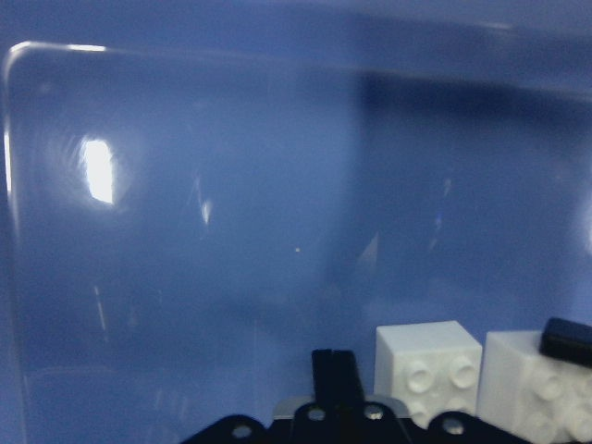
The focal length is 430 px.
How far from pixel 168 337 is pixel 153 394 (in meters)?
0.024

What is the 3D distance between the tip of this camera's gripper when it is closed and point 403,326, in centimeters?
3.3

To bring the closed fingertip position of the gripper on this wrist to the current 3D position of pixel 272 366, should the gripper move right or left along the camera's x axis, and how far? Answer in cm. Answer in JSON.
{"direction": "left", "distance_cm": 2.2}

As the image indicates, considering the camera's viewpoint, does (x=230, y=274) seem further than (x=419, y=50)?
Yes

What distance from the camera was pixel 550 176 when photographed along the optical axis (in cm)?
16.0

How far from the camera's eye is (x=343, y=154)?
147mm

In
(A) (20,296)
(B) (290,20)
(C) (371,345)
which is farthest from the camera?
(C) (371,345)

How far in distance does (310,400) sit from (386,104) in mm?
98

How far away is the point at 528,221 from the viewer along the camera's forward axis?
0.535ft

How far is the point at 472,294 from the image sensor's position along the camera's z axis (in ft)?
0.548

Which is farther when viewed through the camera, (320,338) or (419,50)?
(320,338)

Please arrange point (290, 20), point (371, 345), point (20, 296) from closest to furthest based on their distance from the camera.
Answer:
point (290, 20) < point (20, 296) < point (371, 345)

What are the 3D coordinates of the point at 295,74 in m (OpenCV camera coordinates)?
(-0.001, -0.048, 0.138)

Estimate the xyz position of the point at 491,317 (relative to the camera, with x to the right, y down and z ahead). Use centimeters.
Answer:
(7.7, 3.7, 17.1)

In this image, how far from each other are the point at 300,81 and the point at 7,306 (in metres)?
0.122

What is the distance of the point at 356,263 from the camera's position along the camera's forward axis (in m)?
0.157

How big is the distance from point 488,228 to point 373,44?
81mm

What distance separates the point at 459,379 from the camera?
0.489ft

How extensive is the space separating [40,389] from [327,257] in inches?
4.42

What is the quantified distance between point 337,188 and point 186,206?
52 mm

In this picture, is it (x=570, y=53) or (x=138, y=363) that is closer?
(x=570, y=53)

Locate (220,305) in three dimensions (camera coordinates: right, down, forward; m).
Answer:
(-0.028, 0.029, 0.154)

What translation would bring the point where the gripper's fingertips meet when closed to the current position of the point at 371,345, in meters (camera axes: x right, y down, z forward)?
(0.016, -0.010, 0.006)

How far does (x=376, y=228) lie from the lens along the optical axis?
6.11 inches

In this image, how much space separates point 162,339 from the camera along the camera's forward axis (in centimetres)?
15.4

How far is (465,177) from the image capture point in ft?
0.509
